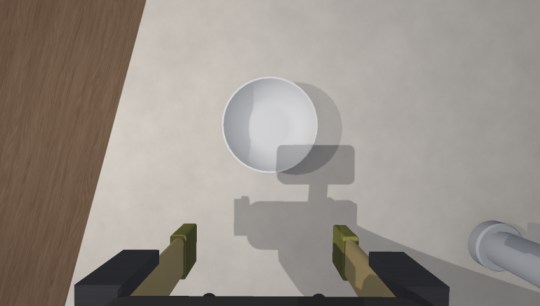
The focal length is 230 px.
> depth of the bowl near column 269, row 124
Answer in inches.
16.7 inches
> Distance, the spot at column 506, row 203 to the bowl near column 269, row 124? Answer in inches.
18.7 inches
> Give the 3D distance separating the spot at column 467, row 239 and the spot at column 493, row 170. Answer in inches.
5.5 inches
> Distance from the spot at column 311, row 270 to the spot at column 476, row 262? Answer in inches.
12.4 inches
> Does the spot at column 61, row 303 appear deeper in the image than the spot at column 506, row 203? Answer yes or no.
yes
> What depth does the camera see the spot at column 311, row 270 at? Answer in inches.
17.2 inches
